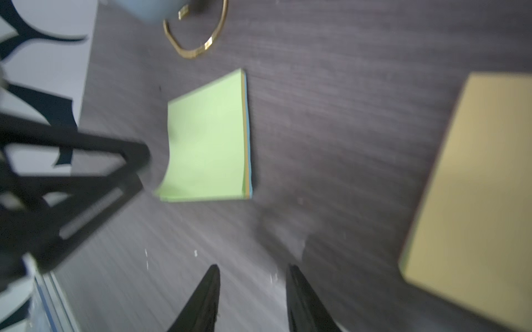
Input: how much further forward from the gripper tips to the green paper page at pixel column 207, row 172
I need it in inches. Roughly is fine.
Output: 2 in
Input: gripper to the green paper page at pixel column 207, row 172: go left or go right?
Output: left
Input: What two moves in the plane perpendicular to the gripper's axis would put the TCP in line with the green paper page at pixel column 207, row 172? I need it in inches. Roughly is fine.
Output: left by 1 in / up by 1 in
